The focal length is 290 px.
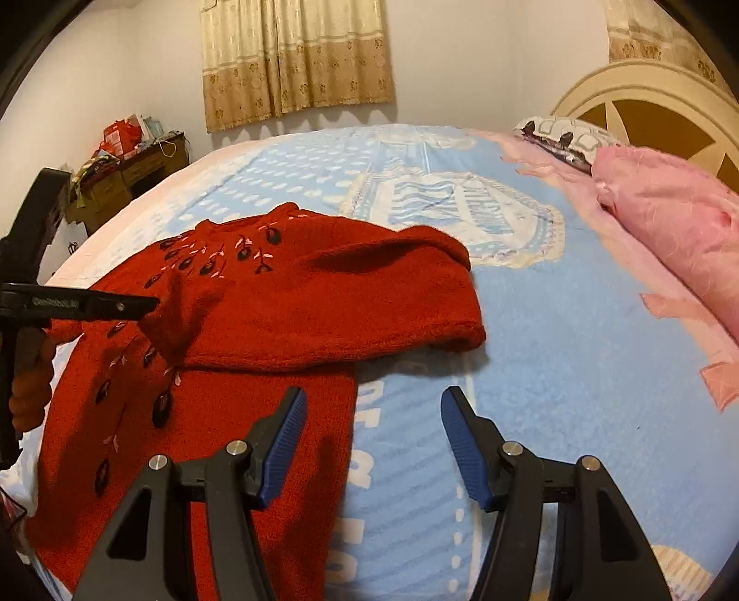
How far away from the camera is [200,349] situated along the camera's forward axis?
0.601 feet

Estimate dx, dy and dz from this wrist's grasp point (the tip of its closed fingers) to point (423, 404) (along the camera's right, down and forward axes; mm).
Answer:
(27, 10, 20)

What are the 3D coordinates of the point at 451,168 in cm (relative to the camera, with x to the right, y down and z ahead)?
(16.0, -30.2, 50.0)

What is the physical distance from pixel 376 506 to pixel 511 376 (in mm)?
108

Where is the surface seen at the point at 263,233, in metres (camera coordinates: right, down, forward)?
(-0.132, -0.103, 0.317)

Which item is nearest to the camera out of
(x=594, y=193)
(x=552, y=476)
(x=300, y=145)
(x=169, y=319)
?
(x=552, y=476)

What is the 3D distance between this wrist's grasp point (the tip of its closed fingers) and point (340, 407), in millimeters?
30

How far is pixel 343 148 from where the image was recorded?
67.9cm

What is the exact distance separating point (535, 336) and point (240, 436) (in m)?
0.203

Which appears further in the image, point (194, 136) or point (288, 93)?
point (194, 136)

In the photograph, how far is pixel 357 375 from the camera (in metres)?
0.169

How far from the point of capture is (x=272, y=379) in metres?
0.170

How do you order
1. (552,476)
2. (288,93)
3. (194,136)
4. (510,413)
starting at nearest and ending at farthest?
1. (552,476)
2. (510,413)
3. (288,93)
4. (194,136)

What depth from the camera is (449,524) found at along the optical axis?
9.7cm

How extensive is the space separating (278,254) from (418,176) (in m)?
0.310

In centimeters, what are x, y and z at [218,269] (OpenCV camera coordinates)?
(-17.3, -5.5, 28.5)

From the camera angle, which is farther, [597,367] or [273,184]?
[273,184]

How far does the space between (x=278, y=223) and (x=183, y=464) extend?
1.019 ft

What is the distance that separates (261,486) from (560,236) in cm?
40.4

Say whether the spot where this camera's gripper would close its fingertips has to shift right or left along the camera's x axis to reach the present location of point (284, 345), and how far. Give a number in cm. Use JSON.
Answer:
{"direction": "left", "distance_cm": 5.8}

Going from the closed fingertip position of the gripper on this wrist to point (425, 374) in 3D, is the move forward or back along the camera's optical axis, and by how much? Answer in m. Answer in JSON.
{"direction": "forward", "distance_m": 0.036}

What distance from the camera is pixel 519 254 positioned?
26.9 cm

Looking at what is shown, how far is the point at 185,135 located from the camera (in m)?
1.755

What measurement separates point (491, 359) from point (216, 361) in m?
0.185

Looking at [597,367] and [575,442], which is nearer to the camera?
[575,442]

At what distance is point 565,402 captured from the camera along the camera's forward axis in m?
0.133

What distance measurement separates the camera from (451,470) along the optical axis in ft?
0.384
